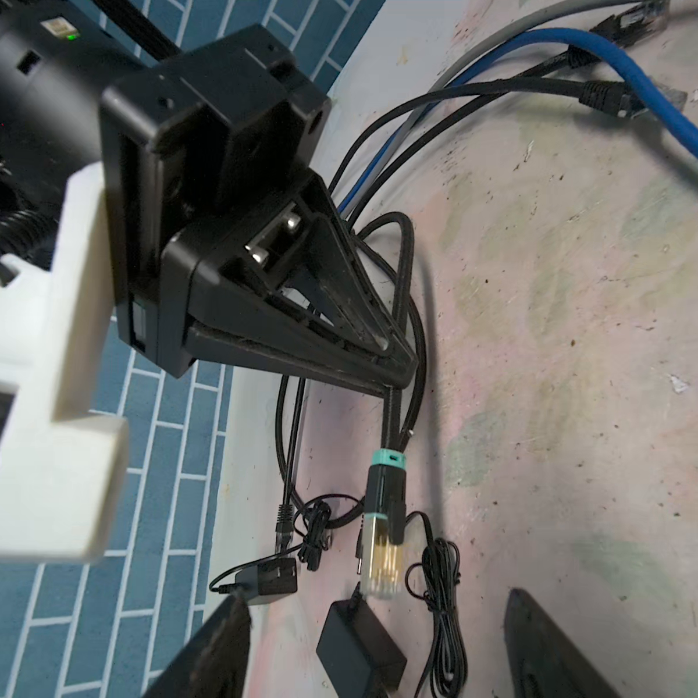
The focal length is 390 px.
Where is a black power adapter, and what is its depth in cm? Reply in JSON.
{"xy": [362, 660], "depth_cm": 21.3}
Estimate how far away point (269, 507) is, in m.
0.401
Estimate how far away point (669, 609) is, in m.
0.134
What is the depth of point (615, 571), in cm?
14.9
